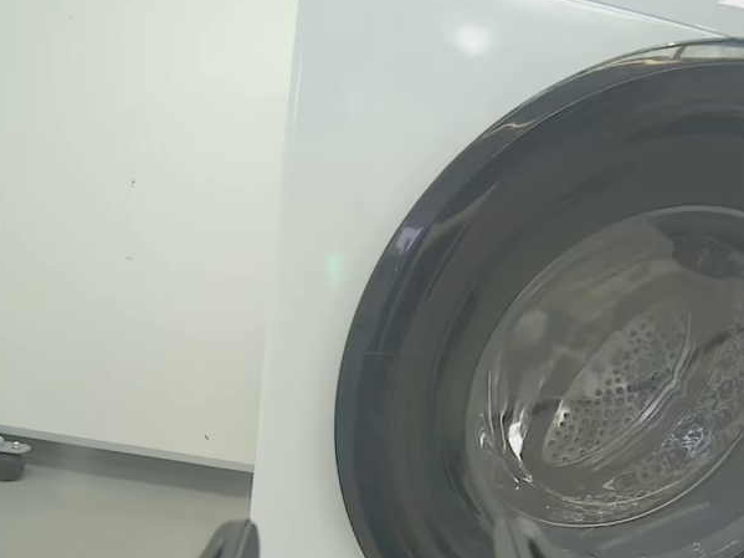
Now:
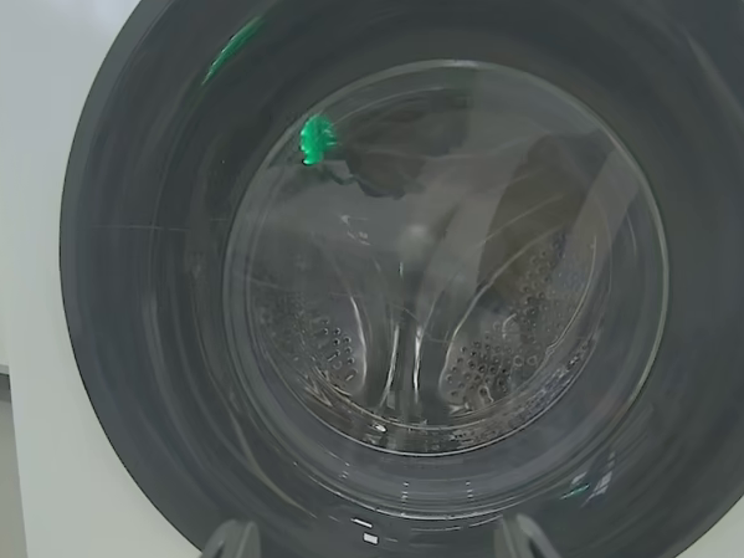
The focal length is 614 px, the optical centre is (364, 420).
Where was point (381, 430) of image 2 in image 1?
[571, 512]
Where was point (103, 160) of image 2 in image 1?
[394, 307]
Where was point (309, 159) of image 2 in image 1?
[539, 290]
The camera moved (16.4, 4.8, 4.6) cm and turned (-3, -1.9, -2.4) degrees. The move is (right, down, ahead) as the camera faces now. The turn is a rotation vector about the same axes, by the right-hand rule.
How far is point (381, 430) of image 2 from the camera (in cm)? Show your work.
In image 1: (571, 512)
Lens distortion: small
Without the rotation = (571, 512) rotated by (3, 1.9, 2.4) degrees = (589, 489)
Disparity in x = 589 - 381 = 208 px
Pixels from centre = 589 - 364 = 225 px
Depth = (focal length · move right - pixels from centre · move ahead) / disparity = (614 · 16.4 - 225 · 4.6) / 208 = (10069.6 - 1035) / 208 = 9034.6 / 208 = 43.4 cm
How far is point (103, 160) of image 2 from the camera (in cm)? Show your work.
In image 1: (394, 307)
Lens distortion: small
Without the rotation = (394, 307) rotated by (3, 1.9, 2.4) degrees = (420, 275)
Disparity in x = 420 - 103 = 317 px
Pixels from centre = 420 - 364 = 56 px
Depth = (focal length · move right - pixels from centre · move ahead) / disparity = (614 · 16.4 - 56 · 4.6) / 317 = (10069.6 - 257.6) / 317 = 9812 / 317 = 31.0 cm
